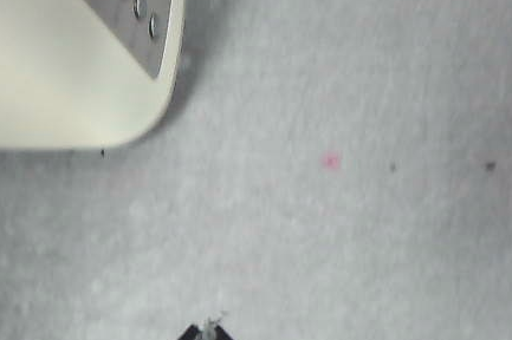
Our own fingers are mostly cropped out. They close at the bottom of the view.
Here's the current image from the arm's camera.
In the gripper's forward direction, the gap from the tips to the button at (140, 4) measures twenty centimetres.
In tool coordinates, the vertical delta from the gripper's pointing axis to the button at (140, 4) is eight centimetres up.
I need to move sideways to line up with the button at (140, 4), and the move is four centimetres to the left.
